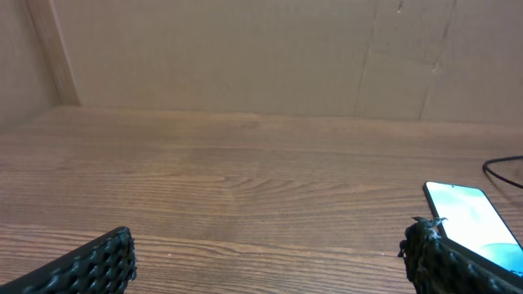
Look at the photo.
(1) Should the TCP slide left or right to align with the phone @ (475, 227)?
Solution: right
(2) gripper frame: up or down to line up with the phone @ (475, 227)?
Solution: down
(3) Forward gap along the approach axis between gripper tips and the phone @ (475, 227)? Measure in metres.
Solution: 0.169
